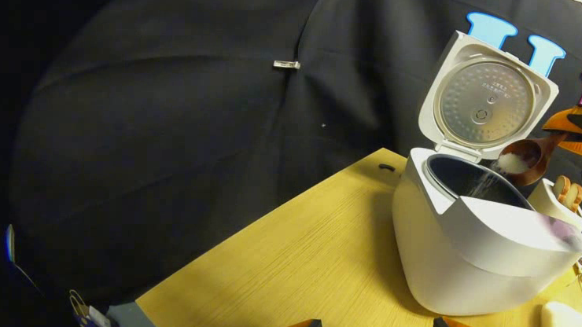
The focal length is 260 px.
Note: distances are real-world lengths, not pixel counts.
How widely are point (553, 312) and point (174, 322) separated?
589 millimetres

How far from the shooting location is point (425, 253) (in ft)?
0.806

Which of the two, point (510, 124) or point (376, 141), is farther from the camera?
point (376, 141)

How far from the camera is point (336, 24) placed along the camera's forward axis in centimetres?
76.0

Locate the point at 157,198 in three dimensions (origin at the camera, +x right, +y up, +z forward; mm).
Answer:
(-428, -93, 707)

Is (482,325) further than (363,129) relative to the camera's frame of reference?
No

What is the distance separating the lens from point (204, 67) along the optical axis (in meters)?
0.656

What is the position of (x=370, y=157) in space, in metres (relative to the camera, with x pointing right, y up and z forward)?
(0.241, 0.024, 0.742)

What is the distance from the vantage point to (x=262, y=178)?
0.986 metres

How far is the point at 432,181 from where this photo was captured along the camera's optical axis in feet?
0.996

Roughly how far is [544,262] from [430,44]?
0.765 m

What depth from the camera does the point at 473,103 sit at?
0.359 m

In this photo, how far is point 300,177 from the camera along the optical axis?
99.5cm

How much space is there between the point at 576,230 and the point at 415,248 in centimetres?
23.8

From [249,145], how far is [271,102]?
181 mm

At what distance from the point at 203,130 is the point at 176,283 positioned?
55.7 cm

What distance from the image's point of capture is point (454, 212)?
8.00 inches

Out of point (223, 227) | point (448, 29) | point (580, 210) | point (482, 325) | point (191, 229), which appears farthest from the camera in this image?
point (223, 227)

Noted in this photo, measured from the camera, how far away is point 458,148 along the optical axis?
408 mm

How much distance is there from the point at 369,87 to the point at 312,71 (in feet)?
0.689

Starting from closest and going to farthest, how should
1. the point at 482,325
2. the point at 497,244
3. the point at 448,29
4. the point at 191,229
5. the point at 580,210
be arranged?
the point at 497,244, the point at 482,325, the point at 580,210, the point at 448,29, the point at 191,229

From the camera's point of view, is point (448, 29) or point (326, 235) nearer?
point (326, 235)

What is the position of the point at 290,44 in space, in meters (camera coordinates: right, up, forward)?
(-0.038, 0.471, 0.794)
